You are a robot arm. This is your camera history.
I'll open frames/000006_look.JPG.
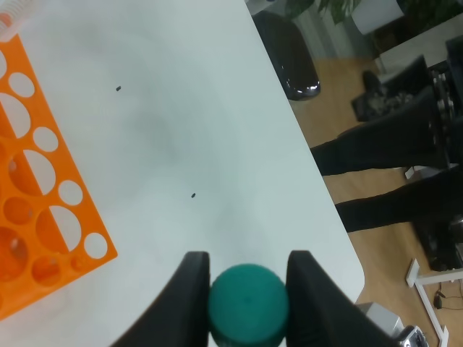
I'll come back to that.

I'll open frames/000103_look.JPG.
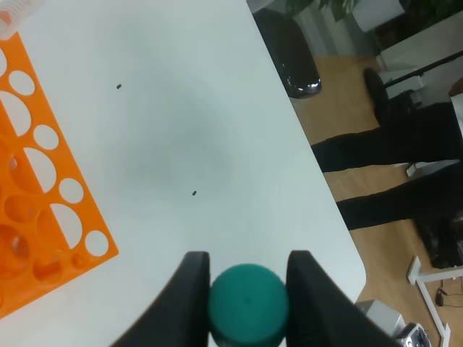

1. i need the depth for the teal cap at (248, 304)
10.6 cm
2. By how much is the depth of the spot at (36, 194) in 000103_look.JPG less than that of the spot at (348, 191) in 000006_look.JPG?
245.4 cm
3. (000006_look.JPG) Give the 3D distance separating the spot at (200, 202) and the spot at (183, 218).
3.4 cm
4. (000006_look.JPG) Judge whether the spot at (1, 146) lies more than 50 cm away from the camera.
No
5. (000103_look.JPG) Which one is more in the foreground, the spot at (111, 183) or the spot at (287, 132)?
The spot at (111, 183)
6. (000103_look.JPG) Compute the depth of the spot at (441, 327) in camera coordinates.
314.2 cm
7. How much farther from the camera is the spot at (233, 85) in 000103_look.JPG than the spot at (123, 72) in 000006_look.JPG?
14.9 cm
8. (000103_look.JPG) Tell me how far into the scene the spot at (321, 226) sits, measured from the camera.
62.6 cm
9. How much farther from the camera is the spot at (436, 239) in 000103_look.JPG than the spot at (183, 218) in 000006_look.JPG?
312.4 cm
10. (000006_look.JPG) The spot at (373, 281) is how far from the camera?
253.1 cm
